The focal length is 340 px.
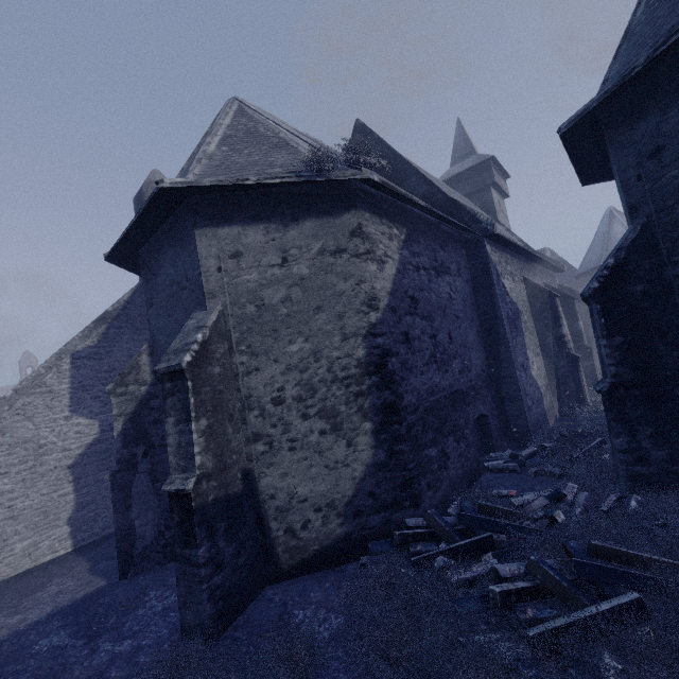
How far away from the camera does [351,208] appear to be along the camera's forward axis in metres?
7.02

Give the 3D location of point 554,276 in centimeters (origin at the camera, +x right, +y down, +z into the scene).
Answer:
(1293, -380, 2044)

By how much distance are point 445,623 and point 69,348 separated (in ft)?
38.9

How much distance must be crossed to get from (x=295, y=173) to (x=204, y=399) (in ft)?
14.7

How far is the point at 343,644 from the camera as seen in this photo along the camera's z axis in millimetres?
4234

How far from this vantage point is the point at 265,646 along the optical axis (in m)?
4.62

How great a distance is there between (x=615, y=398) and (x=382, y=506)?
15.5ft

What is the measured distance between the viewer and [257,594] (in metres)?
5.76

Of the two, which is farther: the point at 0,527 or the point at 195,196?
the point at 0,527

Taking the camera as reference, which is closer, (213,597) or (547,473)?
(213,597)

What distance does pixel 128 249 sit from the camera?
26.9ft

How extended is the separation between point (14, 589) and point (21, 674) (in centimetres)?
400

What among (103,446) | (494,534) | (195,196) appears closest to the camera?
(494,534)

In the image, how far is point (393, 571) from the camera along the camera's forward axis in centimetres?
518

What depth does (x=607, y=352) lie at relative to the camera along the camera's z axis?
6266 millimetres

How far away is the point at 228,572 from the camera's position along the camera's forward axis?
5336mm

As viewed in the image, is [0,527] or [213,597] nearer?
[213,597]

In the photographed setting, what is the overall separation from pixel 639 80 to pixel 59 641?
13.5m

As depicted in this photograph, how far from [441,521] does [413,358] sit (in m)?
3.17

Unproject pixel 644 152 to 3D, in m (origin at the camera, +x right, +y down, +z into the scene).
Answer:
(5.29, -3.25, 5.89)

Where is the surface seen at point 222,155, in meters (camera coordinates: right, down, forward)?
(-2.56, -4.03, 7.43)

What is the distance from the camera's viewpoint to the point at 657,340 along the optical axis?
5969 millimetres

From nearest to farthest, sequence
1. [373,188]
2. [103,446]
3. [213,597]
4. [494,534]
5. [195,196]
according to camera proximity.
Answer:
[213,597] → [494,534] → [195,196] → [373,188] → [103,446]
